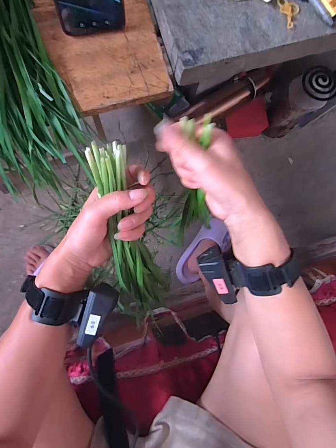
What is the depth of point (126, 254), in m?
0.295
